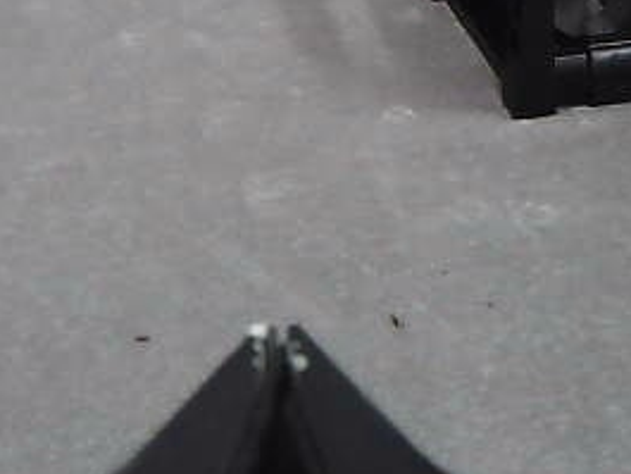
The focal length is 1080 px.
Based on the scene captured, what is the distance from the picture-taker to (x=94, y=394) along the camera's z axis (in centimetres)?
28.9

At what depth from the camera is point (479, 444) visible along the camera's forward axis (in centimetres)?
27.5

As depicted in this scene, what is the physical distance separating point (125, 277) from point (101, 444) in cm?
6.4

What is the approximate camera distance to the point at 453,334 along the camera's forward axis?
1.001ft

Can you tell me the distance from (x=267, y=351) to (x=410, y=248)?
0.21 meters

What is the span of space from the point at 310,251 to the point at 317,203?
0.03m

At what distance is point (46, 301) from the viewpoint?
319 millimetres

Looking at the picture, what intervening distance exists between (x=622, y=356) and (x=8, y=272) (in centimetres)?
18.0

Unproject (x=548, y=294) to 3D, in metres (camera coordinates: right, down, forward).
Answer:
(0.067, 0.016, 0.318)

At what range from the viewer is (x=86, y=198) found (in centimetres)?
35.9

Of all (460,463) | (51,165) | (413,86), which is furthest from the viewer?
(413,86)

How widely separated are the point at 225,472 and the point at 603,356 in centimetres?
22.0

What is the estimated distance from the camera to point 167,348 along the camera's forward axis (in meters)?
0.30

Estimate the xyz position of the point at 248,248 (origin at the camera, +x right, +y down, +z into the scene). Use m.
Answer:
(-0.021, 0.004, 0.337)

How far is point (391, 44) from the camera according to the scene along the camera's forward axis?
441 mm

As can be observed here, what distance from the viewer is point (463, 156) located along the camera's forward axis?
1.227 feet

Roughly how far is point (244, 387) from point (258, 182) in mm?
254

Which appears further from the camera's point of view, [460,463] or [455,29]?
[455,29]

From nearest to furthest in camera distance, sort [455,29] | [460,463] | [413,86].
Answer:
[460,463] → [413,86] → [455,29]

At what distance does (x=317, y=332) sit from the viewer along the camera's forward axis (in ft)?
1.01

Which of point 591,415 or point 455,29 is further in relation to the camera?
point 455,29

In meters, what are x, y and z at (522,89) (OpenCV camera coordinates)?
(0.074, -0.053, 0.389)
